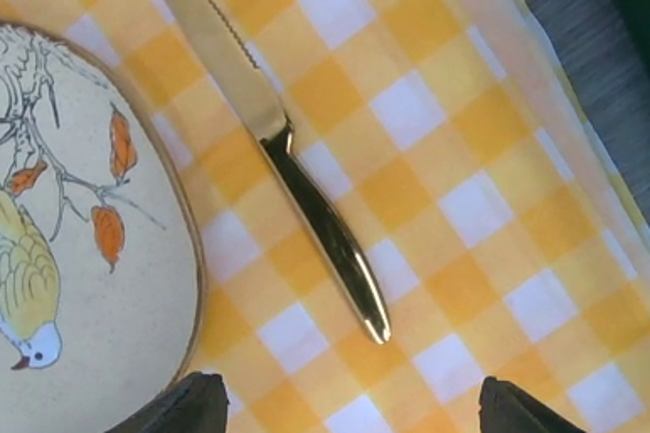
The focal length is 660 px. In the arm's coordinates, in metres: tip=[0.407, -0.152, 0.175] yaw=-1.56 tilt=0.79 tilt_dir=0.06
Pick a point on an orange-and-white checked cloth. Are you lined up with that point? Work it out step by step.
Orange-and-white checked cloth: pixel (448, 138)
Where the gripper would land, going straight down: (369, 319)
Error right in the picture ≈ 0.034 m
Error up in the picture ≈ 0.079 m
Picture right, in the arm's axes = (cos(yaw), sin(yaw)) = (cos(-1.56), sin(-1.56)) = (0.011, -1.000)
Picture up, in the arm's axes = (-sin(yaw), cos(yaw)) = (1.000, 0.011)
Move = error right * picture right + error up * picture up = 0.034 * (0.011, -1.000) + 0.079 * (1.000, 0.011) = (0.079, -0.033) m
Target = tip + move = (0.407, -0.152) + (0.079, -0.033) = (0.486, -0.185) m
Distance to move = sqrt(0.079^2 + (-0.033)^2) = 0.086 m
Lined up (within 0.02 m)? 0.086 >= 0.02, so no
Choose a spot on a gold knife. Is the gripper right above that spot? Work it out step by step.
Gold knife: pixel (216, 41)
Where the gripper would land, going straight down: (369, 319)
Error right in the picture ≈ -0.067 m
Error up in the picture ≈ 0.122 m
Picture right, in the arm's axes = (cos(yaw), sin(yaw)) = (cos(-1.56), sin(-1.56)) = (0.011, -1.000)
Picture up, in the arm's axes = (-sin(yaw), cos(yaw)) = (1.000, 0.011)
Move = error right * picture right + error up * picture up = -0.067 * (0.011, -1.000) + 0.122 * (1.000, 0.011) = (0.121, 0.068) m
Target = tip + move = (0.407, -0.152) + (0.121, 0.068) = (0.528, -0.084) m
Distance to move = sqrt(0.121^2 + 0.068^2) = 0.139 m
Lined up (within 0.02 m)? 0.139 >= 0.02, so no
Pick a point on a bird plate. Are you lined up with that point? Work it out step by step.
Bird plate: pixel (14, 260)
Where the gripper would land, going straight down: (369, 319)
Error right in the picture ≈ -0.160 m
Error up in the picture ≈ 0.027 m
Picture right, in the arm's axes = (cos(yaw), sin(yaw)) = (cos(-1.56), sin(-1.56)) = (0.011, -1.000)
Picture up, in the arm's axes = (-sin(yaw), cos(yaw)) = (1.000, 0.011)
Move = error right * picture right + error up * picture up = -0.160 * (0.011, -1.000) + 0.027 * (1.000, 0.011) = (0.025, 0.160) m
Target = tip + move = (0.407, -0.152) + (0.025, 0.160) = (0.432, 0.008) m
Distance to move = sqrt(0.025^2 + 0.160^2) = 0.162 m
Lined up (within 0.02 m)? 0.162 >= 0.02, so no
